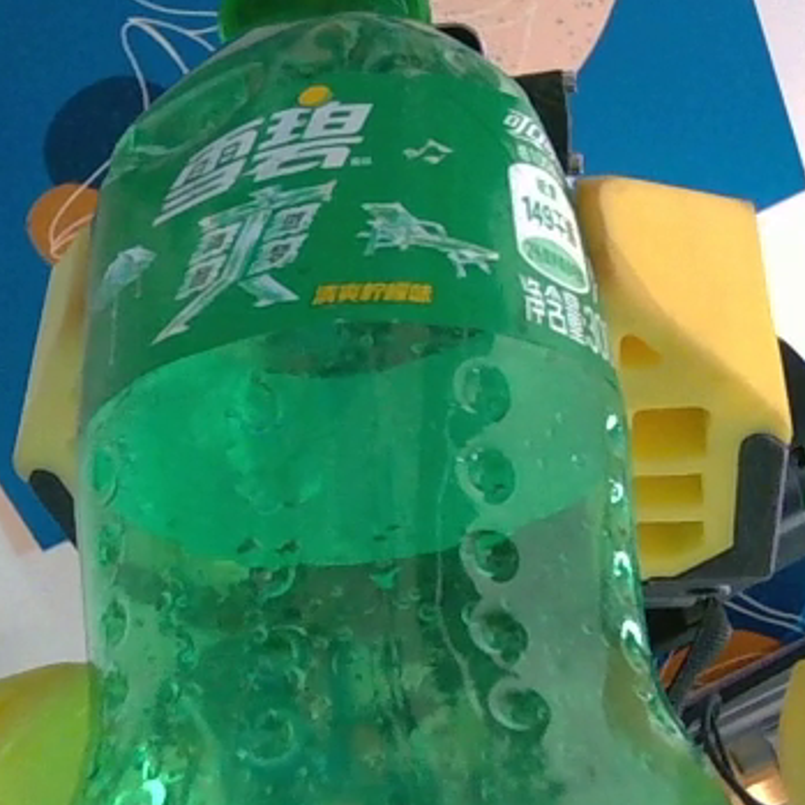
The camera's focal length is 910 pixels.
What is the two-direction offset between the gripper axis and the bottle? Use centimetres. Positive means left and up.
(0.5, 2.1)

